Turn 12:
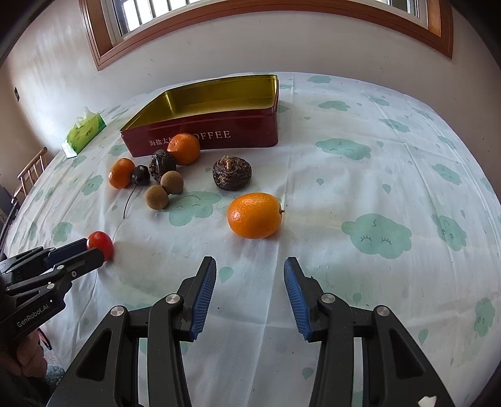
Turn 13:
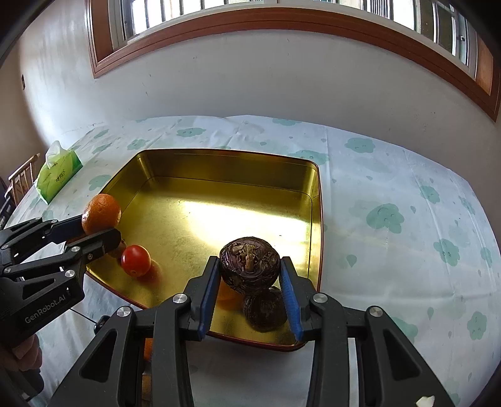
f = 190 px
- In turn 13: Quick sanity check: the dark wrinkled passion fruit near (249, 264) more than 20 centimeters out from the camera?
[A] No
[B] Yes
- [A] No
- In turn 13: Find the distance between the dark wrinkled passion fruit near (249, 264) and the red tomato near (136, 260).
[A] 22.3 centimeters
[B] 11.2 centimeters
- [B] 11.2 centimeters
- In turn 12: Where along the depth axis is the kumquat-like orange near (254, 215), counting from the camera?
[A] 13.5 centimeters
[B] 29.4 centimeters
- [A] 13.5 centimeters
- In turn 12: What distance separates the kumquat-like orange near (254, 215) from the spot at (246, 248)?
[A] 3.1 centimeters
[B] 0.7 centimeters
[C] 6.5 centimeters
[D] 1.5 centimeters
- [A] 3.1 centimeters
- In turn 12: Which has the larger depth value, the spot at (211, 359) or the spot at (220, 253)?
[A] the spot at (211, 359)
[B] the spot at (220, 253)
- [B] the spot at (220, 253)
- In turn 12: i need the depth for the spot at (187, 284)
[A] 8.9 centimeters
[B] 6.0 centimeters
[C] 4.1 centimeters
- [A] 8.9 centimeters
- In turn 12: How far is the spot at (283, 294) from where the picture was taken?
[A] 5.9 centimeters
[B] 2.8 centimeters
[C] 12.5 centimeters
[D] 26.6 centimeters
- [C] 12.5 centimeters
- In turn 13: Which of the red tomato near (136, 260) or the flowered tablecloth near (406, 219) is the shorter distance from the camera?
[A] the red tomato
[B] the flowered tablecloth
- [A] the red tomato
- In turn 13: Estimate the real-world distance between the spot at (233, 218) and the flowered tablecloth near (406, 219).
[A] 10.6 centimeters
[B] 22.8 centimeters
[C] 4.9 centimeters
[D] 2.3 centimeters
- [B] 22.8 centimeters
